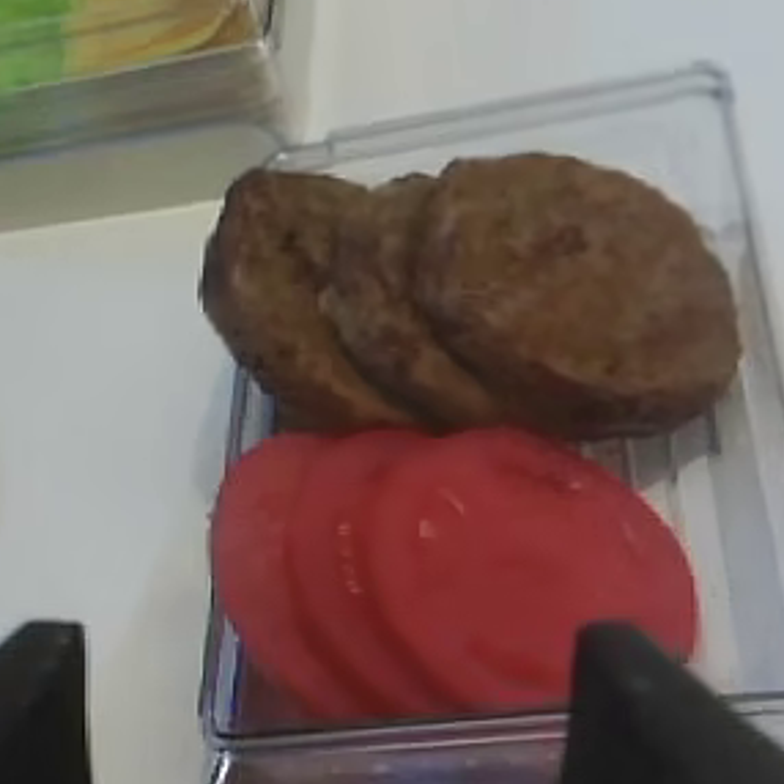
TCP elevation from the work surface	18.6 cm
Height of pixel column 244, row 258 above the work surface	6.5 cm
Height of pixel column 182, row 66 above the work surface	4.3 cm
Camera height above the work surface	29.4 cm
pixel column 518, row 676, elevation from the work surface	3.4 cm
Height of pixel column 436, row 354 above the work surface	4.6 cm
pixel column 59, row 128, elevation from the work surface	2.9 cm
